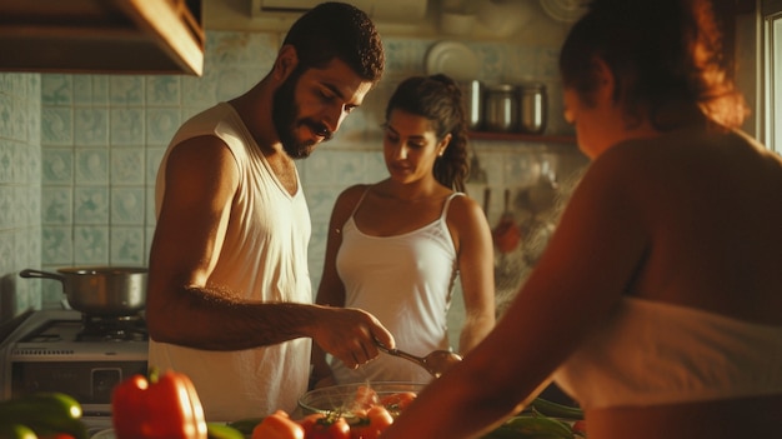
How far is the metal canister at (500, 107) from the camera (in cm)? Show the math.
Edge pixels: (500, 84), (500, 132)
True span ≈ 20.3 cm
Span in the image = 132 - 84 = 48 px
Focal length ≈ 840 px
Depth = focal length · true span / span in the image = 840 · 20.3 / 48 = 355.2 cm
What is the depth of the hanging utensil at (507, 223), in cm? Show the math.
Edge pixels: (504, 190), (517, 246)
True span ≈ 24.9 cm
Span in the image = √((517 - 504)² + (246 - 190)²) = 57 px
Depth = focal length · true span / span in the image = 840 · 24.9 / 57 = 366.9 cm
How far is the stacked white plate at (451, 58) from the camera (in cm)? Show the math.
Edge pixels: (424, 61), (478, 61)
True span ≈ 22.9 cm
Span in the image = 478 - 424 = 54 px
Depth = focal length · true span / span in the image = 840 · 22.9 / 54 = 356.2 cm
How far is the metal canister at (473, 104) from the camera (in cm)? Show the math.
Edge pixels: (470, 79), (478, 129)
True span ≈ 21.4 cm
Span in the image = √((478 - 470)² + (129 - 79)²) = 51 px
Depth = focal length · true span / span in the image = 840 · 21.4 / 51 = 352.5 cm
